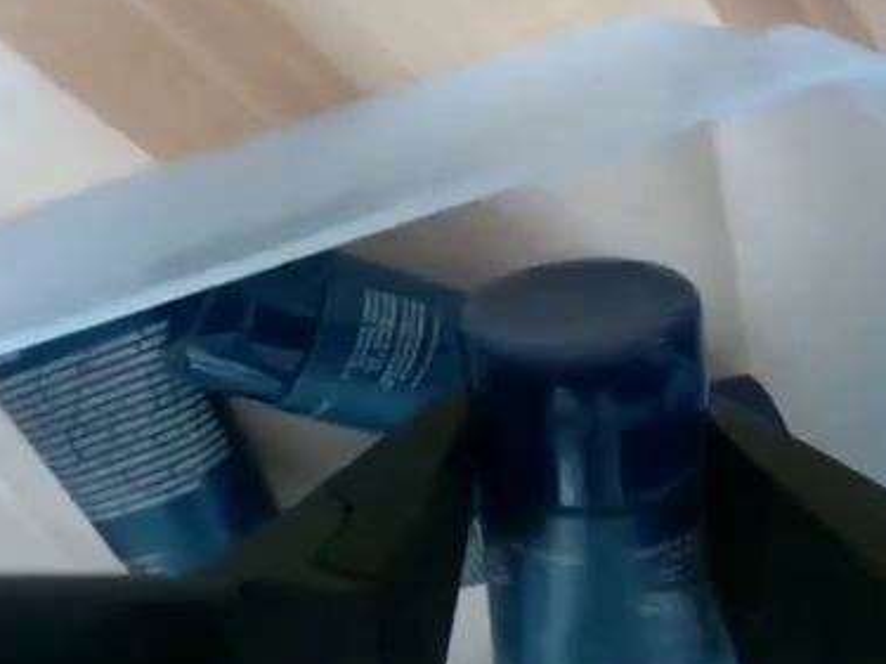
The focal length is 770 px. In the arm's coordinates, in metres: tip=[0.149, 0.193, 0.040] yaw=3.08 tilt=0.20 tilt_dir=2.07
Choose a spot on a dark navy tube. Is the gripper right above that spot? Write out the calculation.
Dark navy tube: at (577, 374)
Going straight down, the gripper lands at: (581, 421)
Gap right in the image ~ -0.006 m
Gap up in the image ~ 0.025 m
Image right, in the arm's axes = (cos(yaw), sin(yaw)) = (cos(3.08), sin(3.08)) = (-0.998, 0.062)
Image up, in the arm's axes = (-sin(yaw), cos(yaw)) = (-0.062, -0.998)
Move = gap right * image right + gap up * image up = -0.006 * (-0.998, 0.062) + 0.025 * (-0.062, -0.998) = (0.004, -0.025) m
Target = tip + move = (0.149, 0.193) + (0.004, -0.025) = (0.153, 0.168) m
Length of the move = sqrt(0.004**2 + (-0.025)**2) = 0.025 m
Lined up (within 0.02 m)? 0.025 >= 0.02, so no
